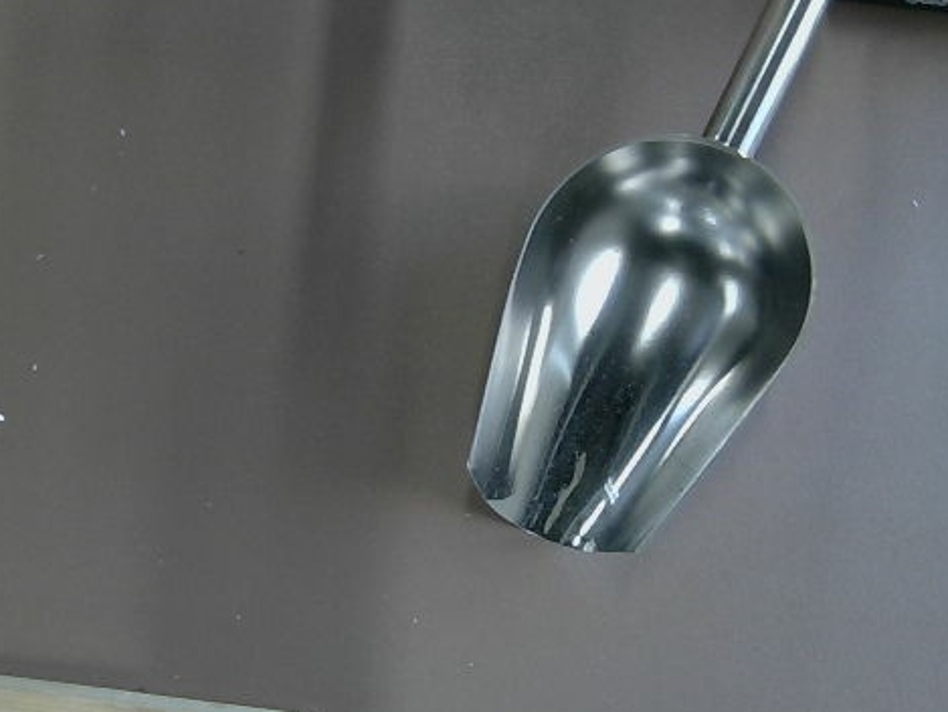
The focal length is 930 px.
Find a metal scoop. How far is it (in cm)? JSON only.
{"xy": [643, 350], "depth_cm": 32.9}
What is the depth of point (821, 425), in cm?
34.9
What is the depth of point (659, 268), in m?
0.33
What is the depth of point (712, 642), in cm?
35.0
